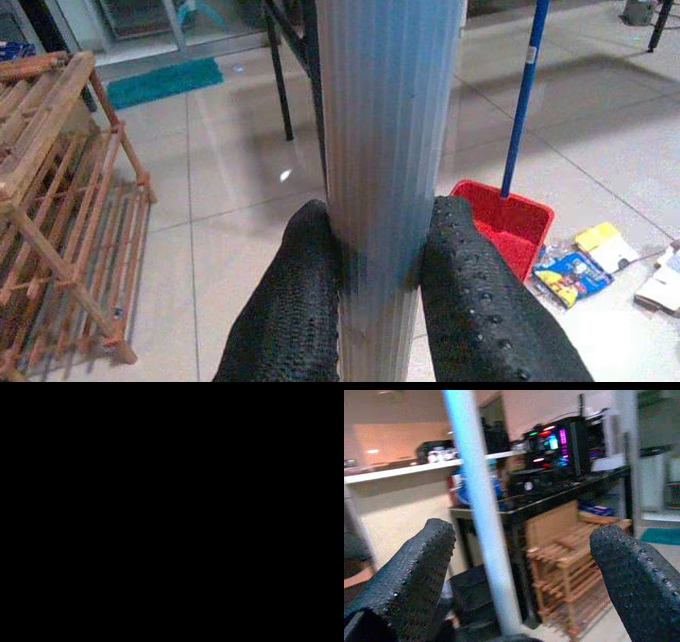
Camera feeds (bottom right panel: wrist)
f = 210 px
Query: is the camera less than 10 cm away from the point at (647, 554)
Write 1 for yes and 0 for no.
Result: 1
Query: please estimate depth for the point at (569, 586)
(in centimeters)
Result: 94.2 cm
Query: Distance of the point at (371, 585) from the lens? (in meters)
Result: 0.059 m
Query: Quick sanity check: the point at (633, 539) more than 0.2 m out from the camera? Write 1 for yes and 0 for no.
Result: 0
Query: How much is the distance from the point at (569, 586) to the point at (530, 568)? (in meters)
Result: 0.254 m
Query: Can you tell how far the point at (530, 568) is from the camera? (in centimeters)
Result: 114.1 cm
